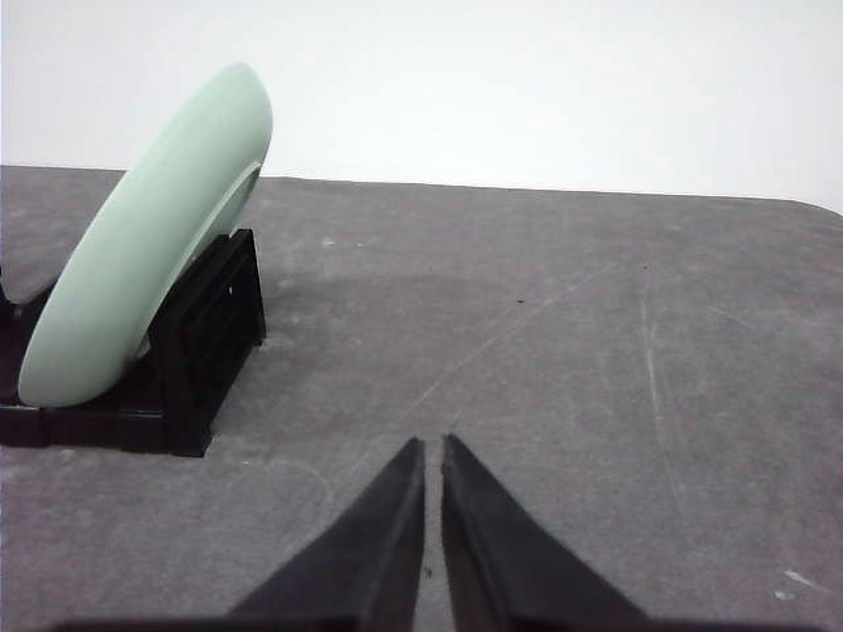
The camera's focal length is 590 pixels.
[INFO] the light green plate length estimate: 175 millimetres
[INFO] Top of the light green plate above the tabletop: 172 millimetres
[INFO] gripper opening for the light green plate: 43 millimetres
